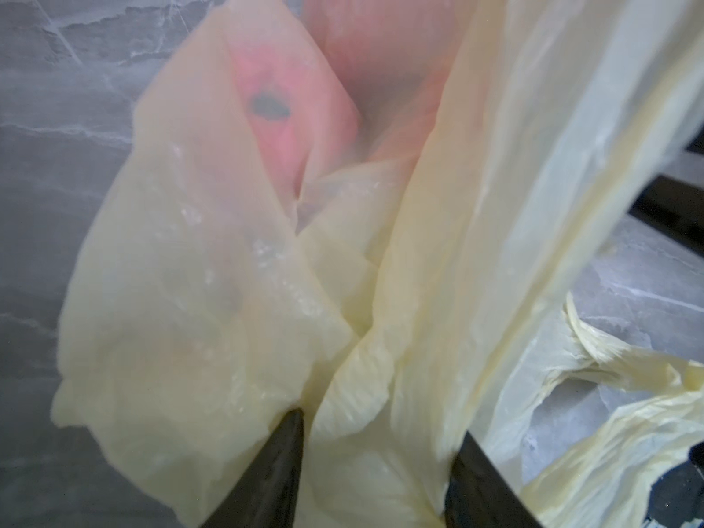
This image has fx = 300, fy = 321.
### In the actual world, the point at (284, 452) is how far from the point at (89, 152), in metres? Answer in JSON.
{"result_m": 0.157}

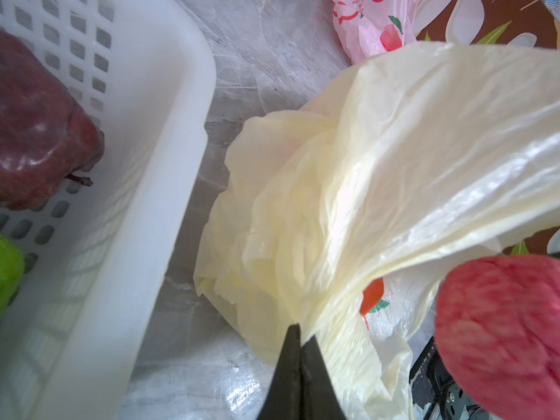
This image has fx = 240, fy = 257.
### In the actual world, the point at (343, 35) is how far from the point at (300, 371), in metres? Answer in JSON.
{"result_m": 0.493}

